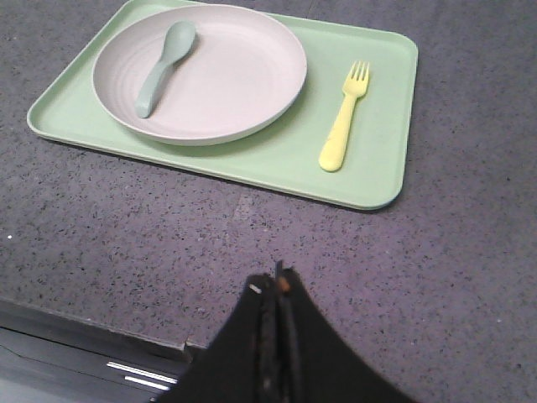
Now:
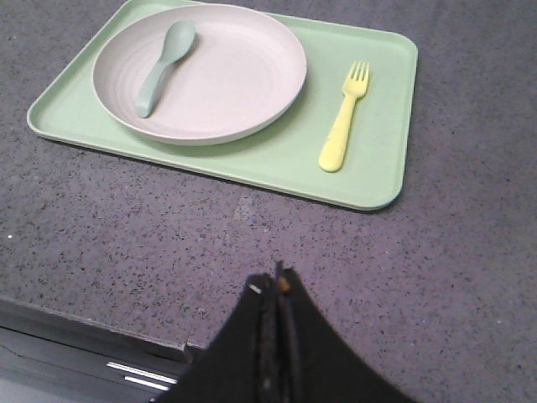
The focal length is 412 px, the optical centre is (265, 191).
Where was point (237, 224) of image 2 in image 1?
[237, 224]
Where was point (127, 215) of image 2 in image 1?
[127, 215]
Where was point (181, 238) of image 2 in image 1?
[181, 237]
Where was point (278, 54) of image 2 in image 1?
[278, 54]
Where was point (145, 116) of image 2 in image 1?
[145, 116]
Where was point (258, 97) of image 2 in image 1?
[258, 97]
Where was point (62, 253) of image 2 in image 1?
[62, 253]
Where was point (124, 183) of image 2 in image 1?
[124, 183]
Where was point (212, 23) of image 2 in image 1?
[212, 24]
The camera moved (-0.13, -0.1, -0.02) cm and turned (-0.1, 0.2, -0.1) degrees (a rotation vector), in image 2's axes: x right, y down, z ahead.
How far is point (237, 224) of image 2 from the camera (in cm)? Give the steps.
Match in image 1: (237, 224)
Lens distortion: small
With the camera's turn undone = (237, 224) rotated by (0.1, -0.2, 0.1) degrees = (236, 223)
Disparity in x = 236 − 237 = -1 px, too small to triangulate
Depth by eye ≈ 35.4 cm
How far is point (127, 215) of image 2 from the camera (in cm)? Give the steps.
Match in image 1: (127, 215)
Lens distortion: small
With the camera's turn undone = (127, 215) rotated by (0.1, -0.2, 0.1) degrees = (125, 214)
Disparity in x = 125 − 127 = -2 px, too small to triangulate
Depth by eye ≈ 35.9 cm
